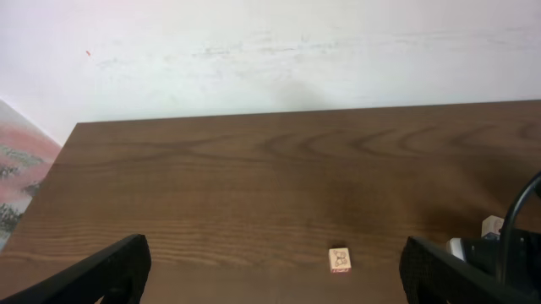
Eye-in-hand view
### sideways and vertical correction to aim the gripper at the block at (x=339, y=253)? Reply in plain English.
Translate 0.106 metres to the right and 0.265 metres down.

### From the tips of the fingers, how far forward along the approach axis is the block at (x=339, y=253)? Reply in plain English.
0.250 metres or so.

